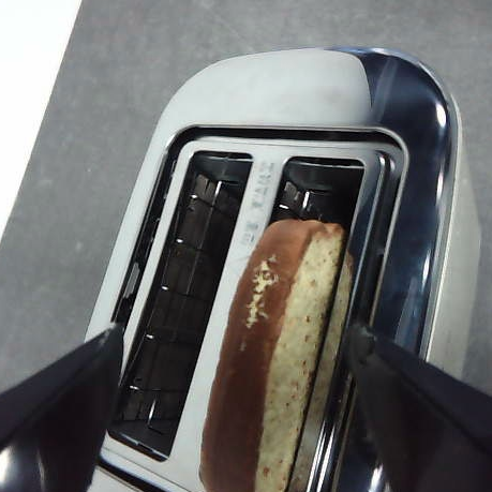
(1) Would you agree or disagree that, from the camera's view, the toaster located at [342, 135] is not on the gripper's right?
Solution: Disagree.
(2) Reading the photo row by row from the top, which of the bread located at [280, 304] or the toaster located at [342, 135] would you reach first?
Solution: The toaster.
(3) For the toaster located at [342, 135] to come early in a sideways sweep across the picture, which side should the sweep start on, right or left?
Solution: Right.
